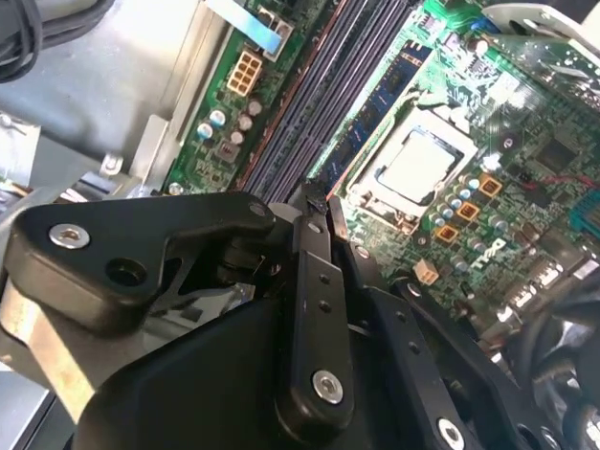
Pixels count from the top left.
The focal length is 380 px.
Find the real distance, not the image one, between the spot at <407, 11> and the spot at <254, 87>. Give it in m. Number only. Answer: 0.079
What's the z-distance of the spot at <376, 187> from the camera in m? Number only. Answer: 0.217
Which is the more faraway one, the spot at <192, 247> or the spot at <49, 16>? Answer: spot at <49, 16>
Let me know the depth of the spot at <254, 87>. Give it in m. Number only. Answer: 0.184
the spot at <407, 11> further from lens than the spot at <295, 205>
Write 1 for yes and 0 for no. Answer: 1
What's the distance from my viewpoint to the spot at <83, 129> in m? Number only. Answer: 0.217
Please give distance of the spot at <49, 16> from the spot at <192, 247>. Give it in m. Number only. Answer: 0.172
